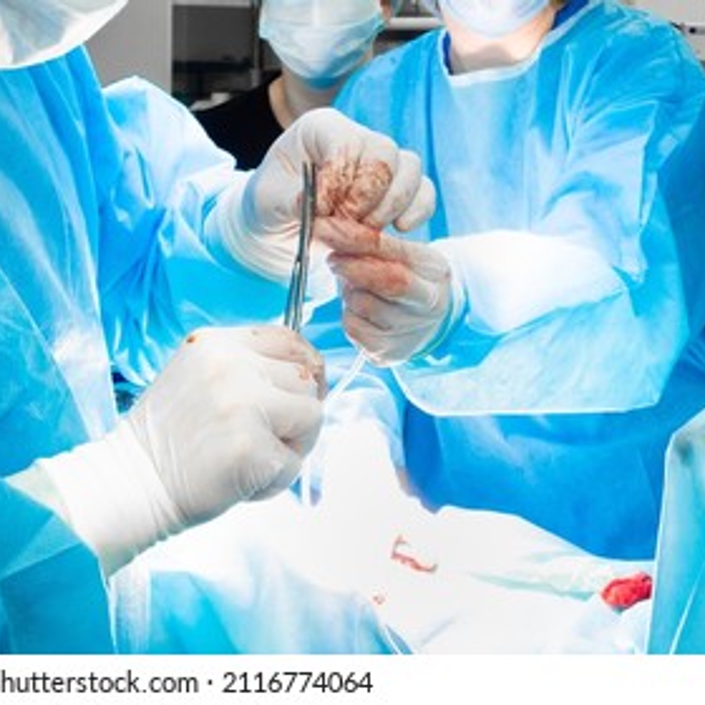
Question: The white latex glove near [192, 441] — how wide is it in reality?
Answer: 0.10 m

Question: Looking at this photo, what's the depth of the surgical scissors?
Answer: 1.69 m

